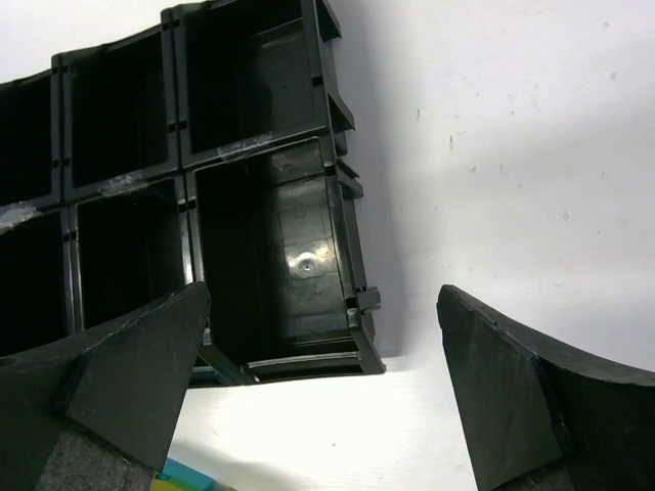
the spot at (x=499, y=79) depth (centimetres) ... 31
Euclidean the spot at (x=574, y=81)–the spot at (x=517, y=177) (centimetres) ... 8
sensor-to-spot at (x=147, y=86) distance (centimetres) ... 42
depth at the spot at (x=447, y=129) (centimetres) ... 32
